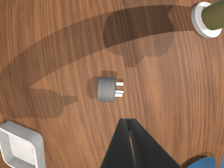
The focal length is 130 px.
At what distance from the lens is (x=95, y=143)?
299 mm

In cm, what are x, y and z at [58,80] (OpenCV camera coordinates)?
(-11.3, -0.6, 27.5)

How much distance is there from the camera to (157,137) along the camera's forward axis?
29.5 centimetres

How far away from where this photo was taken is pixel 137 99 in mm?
280

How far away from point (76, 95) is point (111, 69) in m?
0.092

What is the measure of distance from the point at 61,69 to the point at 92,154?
21.7 centimetres

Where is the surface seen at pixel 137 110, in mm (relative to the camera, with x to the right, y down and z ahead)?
(55, 58, 284)

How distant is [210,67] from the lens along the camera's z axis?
0.872 feet

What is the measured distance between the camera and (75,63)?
268 mm

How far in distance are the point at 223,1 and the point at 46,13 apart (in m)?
0.362

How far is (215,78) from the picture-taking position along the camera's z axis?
270 millimetres

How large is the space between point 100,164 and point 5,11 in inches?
18.83

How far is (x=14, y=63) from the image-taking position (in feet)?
0.883

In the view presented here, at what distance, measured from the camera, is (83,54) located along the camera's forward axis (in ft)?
0.870

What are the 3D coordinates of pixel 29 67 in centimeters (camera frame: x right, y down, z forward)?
(-19.1, -3.6, 27.0)

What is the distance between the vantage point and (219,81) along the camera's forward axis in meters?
0.272
